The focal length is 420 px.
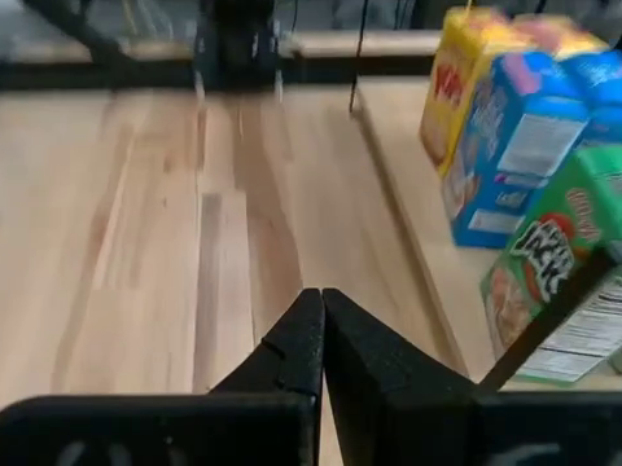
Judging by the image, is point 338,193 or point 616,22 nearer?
point 338,193

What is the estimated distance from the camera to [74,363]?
0.947ft

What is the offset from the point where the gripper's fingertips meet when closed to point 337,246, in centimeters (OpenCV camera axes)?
(2.0, -0.6, 27.6)

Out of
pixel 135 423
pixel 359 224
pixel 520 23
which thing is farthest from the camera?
pixel 359 224

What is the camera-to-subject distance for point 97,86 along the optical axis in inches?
21.61

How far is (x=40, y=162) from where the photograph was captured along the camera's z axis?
44.1cm

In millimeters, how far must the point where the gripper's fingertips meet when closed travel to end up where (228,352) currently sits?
217

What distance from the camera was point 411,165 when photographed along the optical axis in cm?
40.4

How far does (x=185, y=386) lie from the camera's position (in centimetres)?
28.4

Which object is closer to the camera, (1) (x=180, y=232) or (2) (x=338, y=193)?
(1) (x=180, y=232)

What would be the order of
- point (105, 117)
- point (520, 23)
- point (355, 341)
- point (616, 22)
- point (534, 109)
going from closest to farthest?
point (355, 341) → point (534, 109) → point (520, 23) → point (105, 117) → point (616, 22)

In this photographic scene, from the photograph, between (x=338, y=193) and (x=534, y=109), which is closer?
(x=534, y=109)

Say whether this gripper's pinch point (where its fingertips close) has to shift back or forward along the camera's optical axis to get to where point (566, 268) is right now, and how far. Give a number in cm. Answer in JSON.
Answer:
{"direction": "forward", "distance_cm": 9.7}

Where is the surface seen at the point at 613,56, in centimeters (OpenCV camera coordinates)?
(20.1, -11.8, 29.0)

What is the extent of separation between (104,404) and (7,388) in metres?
0.32

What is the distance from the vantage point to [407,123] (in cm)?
45.3

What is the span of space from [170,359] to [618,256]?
269mm

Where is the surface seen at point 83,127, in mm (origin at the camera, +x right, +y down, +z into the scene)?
(-279, -129, 493)

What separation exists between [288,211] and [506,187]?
197mm

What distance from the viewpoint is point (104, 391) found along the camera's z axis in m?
0.28

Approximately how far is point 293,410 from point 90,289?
352mm

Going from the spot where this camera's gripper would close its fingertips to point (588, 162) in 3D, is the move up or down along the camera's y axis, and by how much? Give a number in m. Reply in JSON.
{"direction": "up", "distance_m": 0.053}

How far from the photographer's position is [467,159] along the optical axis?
1.072 ft

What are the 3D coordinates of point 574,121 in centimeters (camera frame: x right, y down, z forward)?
(15.5, -6.6, 25.5)

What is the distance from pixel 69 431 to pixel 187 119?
0.53 meters

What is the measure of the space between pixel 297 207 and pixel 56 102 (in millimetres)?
368

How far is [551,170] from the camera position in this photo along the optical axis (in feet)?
0.91
